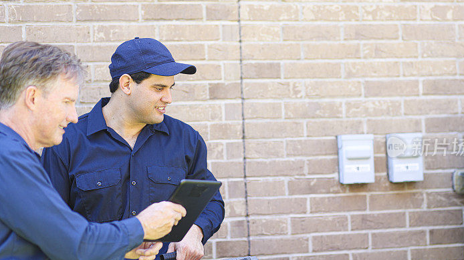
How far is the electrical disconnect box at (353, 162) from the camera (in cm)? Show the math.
Endpoints: (355, 134), (355, 183)
Physical span ≈ 28.9 cm
Span in pixels = 183 - 134 = 49 px
Focal length ≈ 580 px
Distance from the camera = focal length · physical span / span in pixels = 580 · 28.9 / 49 = 342.1 cm
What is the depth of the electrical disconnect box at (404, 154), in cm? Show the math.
Endpoints: (404, 133), (404, 182)
Physical span ≈ 29.1 cm
Span in pixels = 182 - 133 = 49 px
Distance from the camera = focal length · physical span / span in pixels = 580 · 29.1 / 49 = 344.4 cm
